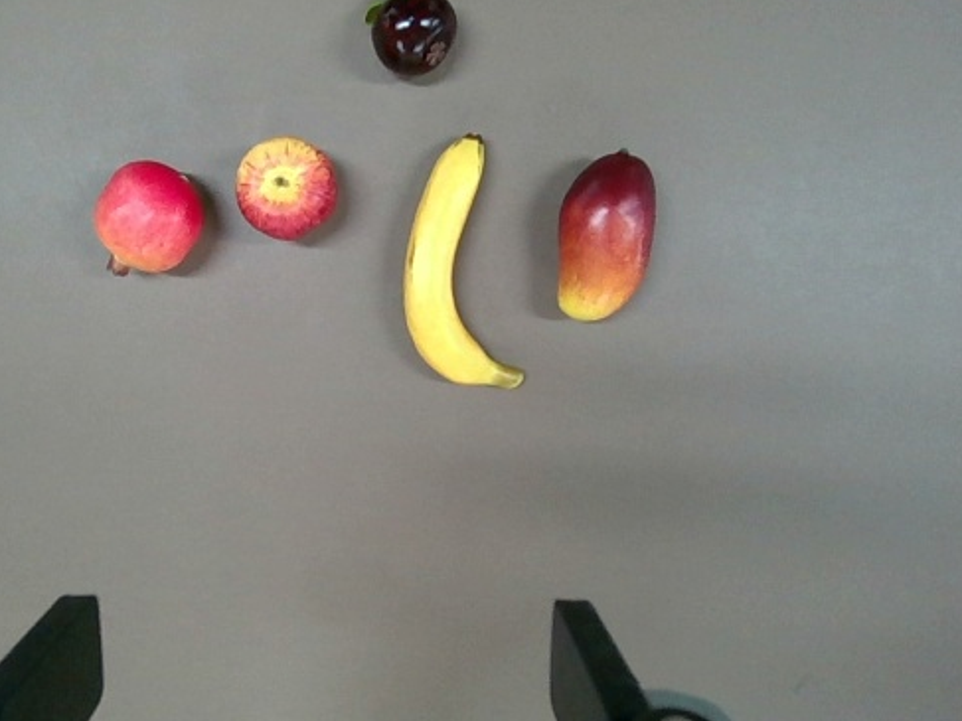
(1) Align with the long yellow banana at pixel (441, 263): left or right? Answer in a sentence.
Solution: From the hand's current position, the long yellow banana at pixel (441, 263) is to the right.
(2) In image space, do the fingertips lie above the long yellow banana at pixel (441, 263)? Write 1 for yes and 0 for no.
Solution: 0.
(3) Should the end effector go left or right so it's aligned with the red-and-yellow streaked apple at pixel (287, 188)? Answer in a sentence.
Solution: With respect to the fingers, the red-and-yellow streaked apple at pixel (287, 188) is located on the left.
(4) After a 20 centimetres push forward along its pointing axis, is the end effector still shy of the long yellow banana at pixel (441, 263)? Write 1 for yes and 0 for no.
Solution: 1
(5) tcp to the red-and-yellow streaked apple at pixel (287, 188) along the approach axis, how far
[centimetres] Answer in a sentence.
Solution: Measured along the approach axis, the fingertips are short of the red-and-yellow streaked apple at pixel (287, 188) by 38.0 centimetres.
